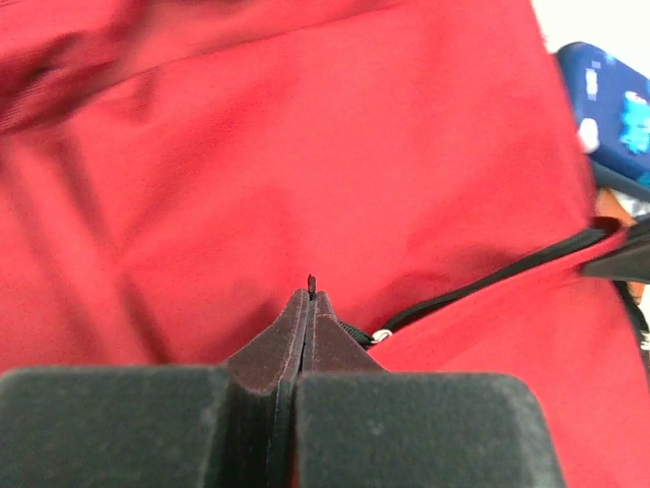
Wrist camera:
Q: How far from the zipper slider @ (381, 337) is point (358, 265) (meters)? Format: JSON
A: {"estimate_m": 0.036}
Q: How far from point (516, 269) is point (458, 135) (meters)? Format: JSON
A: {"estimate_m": 0.081}
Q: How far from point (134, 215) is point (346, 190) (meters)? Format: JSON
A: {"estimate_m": 0.097}
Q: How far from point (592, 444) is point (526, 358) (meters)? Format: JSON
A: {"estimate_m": 0.072}
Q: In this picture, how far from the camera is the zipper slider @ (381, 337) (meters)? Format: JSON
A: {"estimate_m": 0.187}
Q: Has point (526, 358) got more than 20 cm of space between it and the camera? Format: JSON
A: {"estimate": true}
